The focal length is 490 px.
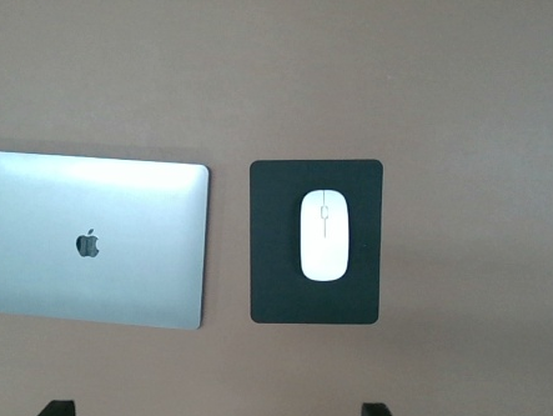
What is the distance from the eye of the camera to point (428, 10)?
603mm

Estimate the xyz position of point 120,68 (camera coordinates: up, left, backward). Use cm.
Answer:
(17.3, 19.4, -60.4)

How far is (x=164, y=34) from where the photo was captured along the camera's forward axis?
603 mm

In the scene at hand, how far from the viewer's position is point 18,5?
0.600 m

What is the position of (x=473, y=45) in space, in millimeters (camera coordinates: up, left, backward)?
(193, -235, -605)

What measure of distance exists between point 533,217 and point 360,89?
268 millimetres

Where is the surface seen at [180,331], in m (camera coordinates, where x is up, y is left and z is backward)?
(-0.164, 0.127, -0.624)

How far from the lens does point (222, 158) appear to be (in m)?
0.611

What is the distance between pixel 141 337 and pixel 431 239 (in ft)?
1.300

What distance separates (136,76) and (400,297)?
0.434 metres

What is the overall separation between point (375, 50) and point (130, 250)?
39.0 centimetres

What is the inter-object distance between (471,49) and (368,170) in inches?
7.31

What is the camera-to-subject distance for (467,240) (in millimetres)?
618

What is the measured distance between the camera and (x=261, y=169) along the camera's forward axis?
0.611m

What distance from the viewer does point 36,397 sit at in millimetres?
629

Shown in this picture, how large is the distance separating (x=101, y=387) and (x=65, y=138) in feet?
1.101

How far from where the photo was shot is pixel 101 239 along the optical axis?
607 mm

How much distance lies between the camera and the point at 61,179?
604 mm
